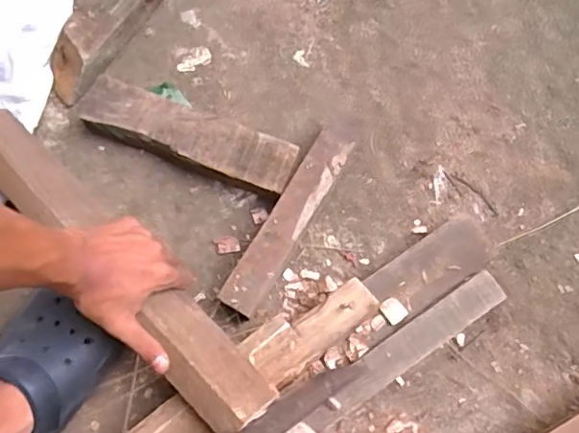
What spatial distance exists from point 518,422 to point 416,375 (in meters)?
0.116

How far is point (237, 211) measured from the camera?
0.668 metres

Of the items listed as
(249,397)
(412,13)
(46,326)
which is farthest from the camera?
(412,13)

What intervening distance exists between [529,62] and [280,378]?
0.494m

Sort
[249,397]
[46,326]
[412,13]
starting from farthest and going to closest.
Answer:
[412,13] > [46,326] > [249,397]

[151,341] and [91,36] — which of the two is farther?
[91,36]

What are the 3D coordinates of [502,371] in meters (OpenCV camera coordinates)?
(0.236, 0.171, 0.620)

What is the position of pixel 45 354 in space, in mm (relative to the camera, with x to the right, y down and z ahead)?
(-240, 136, 551)

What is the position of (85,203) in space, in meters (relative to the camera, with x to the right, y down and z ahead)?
(-0.217, -0.014, 0.598)

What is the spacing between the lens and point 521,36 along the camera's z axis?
28.10 inches

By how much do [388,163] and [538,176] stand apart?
17.8 cm

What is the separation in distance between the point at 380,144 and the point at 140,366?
381 mm

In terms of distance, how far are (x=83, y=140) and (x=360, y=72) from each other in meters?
0.354

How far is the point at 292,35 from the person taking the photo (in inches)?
28.20

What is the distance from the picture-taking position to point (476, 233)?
612mm

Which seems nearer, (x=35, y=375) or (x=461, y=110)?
(x=35, y=375)

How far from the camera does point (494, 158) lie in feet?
2.221

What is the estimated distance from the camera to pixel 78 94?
0.685m

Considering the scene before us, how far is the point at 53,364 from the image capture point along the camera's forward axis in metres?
0.551

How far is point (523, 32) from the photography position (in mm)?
714

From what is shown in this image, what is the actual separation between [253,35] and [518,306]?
45.8 cm

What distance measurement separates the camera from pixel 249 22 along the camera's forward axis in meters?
0.723

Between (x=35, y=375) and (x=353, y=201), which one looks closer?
(x=35, y=375)
